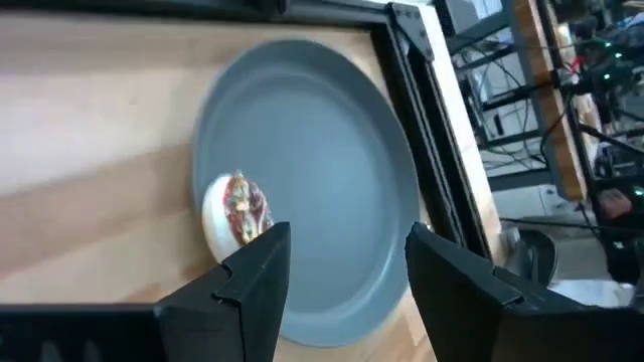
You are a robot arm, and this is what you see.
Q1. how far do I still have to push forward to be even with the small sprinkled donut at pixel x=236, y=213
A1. 3.7 centimeters

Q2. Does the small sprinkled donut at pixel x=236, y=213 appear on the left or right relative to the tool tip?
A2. left

